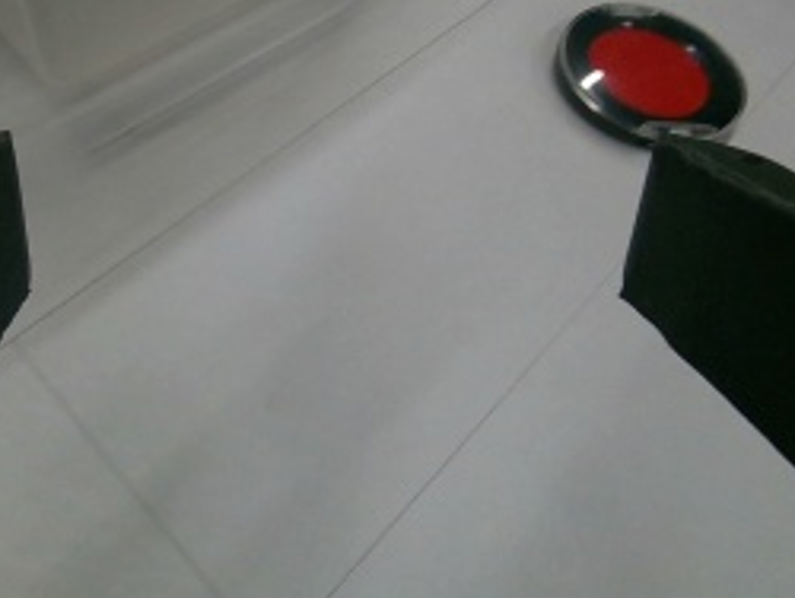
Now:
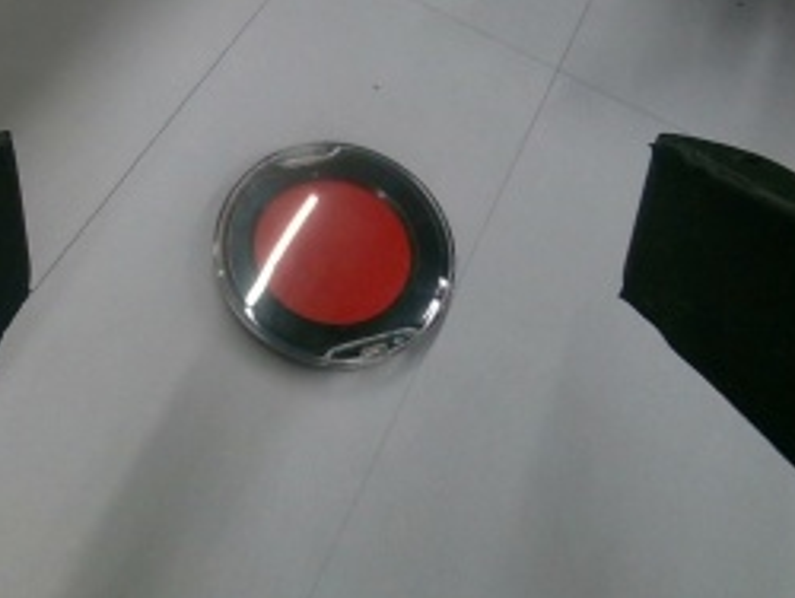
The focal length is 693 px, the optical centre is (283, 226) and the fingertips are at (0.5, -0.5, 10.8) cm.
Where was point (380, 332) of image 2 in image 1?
[684, 125]
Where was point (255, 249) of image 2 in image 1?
[588, 58]
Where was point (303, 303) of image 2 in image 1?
[624, 96]
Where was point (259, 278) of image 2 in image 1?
[591, 73]
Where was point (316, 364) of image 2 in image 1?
[632, 131]
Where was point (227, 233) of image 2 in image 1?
[567, 45]
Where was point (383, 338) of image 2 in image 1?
[687, 127]
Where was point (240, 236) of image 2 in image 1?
[577, 48]
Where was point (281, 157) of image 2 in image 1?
[609, 9]
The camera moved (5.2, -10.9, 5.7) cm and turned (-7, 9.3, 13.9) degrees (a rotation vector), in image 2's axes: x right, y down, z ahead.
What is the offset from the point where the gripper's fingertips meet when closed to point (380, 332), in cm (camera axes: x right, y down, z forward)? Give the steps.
Match in image 1: (684, 125)
Lens distortion: small
Without the rotation = (684, 125) rotated by (7, -9.3, -13.9) degrees = (513, -30)
Parallax in y = -30 - 332 = -362 px
Pixels from centre = -30 - 226 = -256 px
Depth = (focal length * move down - pixels from centre * move ahead) / parallax = (693 * (-10.9) - (-256) * 5.7) / (-362) = (-7553.7 - (-1459.2)) / (-362) = -6094.5 / (-362) = 16.8 cm
Right of the camera = (x - centre x) * depth / focal length = (380 - 283) * 16.8 / 693 = 2.4 cm
Down from the camera = (y - centre y) * depth / focal length = (332 - 226) * 16.8 / 693 = 2.6 cm
From the fingertips = (right, down, depth) - fingertips = (2.4, 2.6, 16.8) - (0.5, -0.5, 10.8) = (1.9, 3.1, 6.0) cm
Between the fingers? no
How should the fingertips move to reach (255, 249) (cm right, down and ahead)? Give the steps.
Match in image 1: (588, 58)
Lens distortion: small
Without the rotation = (588, 58) rotated by (7, -9.3, -13.9) degrees = (415, -78)
Parallax in y = -78 - 249 = -327 px
Pixels from centre = -78 - 226 = -304 px
Depth = (focal length * move down - pixels from centre * move ahead) / parallax = (693 * (-10.9) - (-304) * 5.7) / (-327) = (-7553.7 - (-1732.8)) / (-327) = -5820.9 / (-327) = 17.8 cm
Right of the camera = (x - centre x) * depth / focal length = (255 - 283) * 17.8 / 693 = -0.7 cm
Down from the camera = (y - centre y) * depth / focal length = (249 - 226) * 17.8 / 693 = 0.6 cm
From the fingertips = (right, down, depth) - fingertips = (-0.7, 0.6, 17.8) - (0.5, -0.5, 10.8) = (-1.2, 1.1, 7.0) cm
Between the fingers? no
